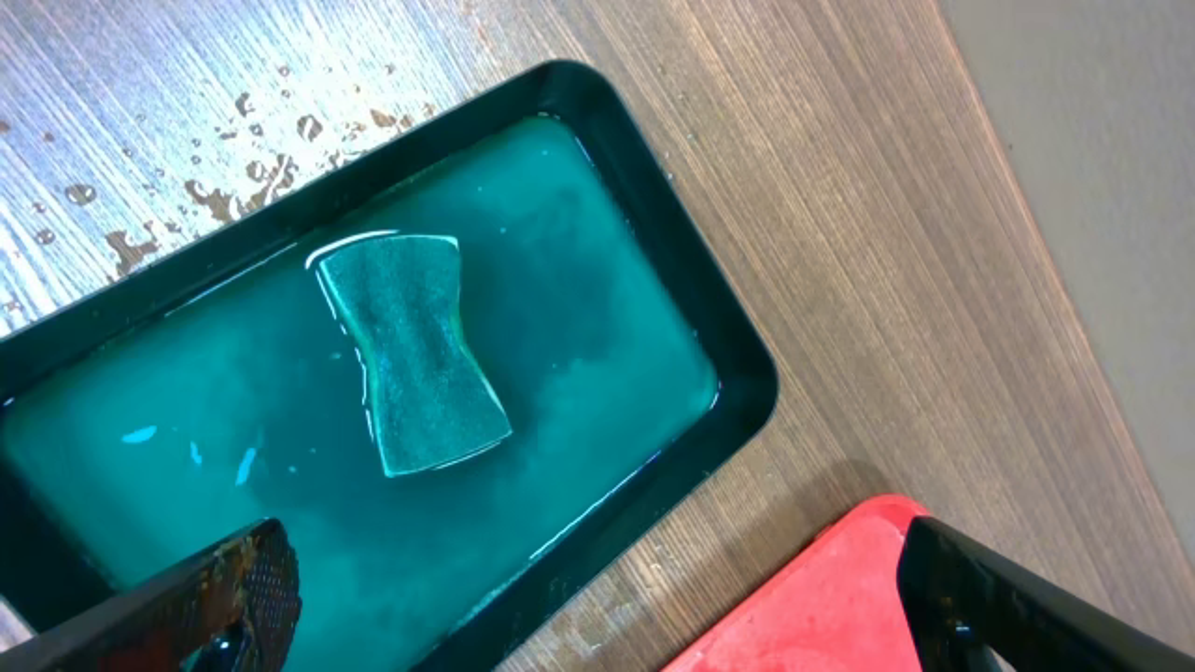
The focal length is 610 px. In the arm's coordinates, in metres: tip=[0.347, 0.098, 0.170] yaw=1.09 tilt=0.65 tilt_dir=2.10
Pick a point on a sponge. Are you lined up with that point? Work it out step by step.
Sponge: at (387, 277)
Going straight down, the gripper lands at: (451, 454)
Error right in the picture ≈ -0.025 m
Error up in the picture ≈ 0.068 m
Picture right, in the arm's axes = (cos(yaw), sin(yaw)) = (cos(1.09), sin(1.09)) = (0.462, 0.887)
Picture up, in the arm's axes = (-sin(yaw), cos(yaw)) = (-0.887, 0.462)
Move = error right × picture right + error up × picture up = -0.025 × (0.462, 0.887) + 0.068 × (-0.887, 0.462) = (-0.072, 0.009) m
Target = tip + move = (0.347, 0.098) + (-0.072, 0.009) = (0.275, 0.107) m
Distance to move = √((-0.072)² + 0.009²) = 0.073 m
Lined up (within 0.02 m)? 0.073 ≥ 0.02, so no
